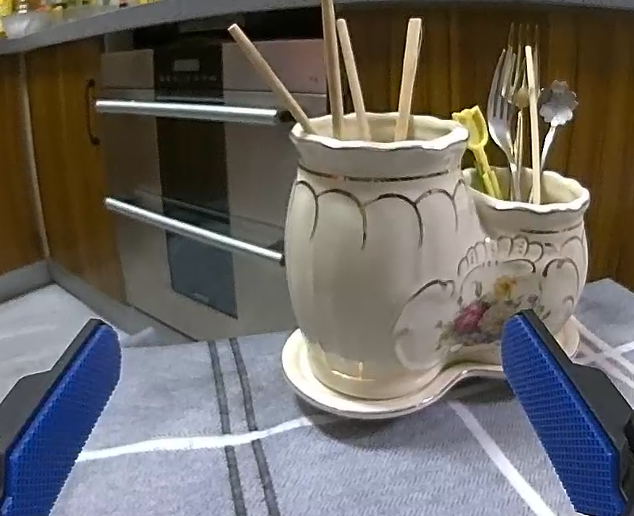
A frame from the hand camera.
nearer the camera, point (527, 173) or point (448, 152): point (448, 152)
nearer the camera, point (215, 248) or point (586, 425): point (586, 425)
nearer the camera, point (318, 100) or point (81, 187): point (318, 100)
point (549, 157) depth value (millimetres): 489
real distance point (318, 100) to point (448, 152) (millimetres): 475
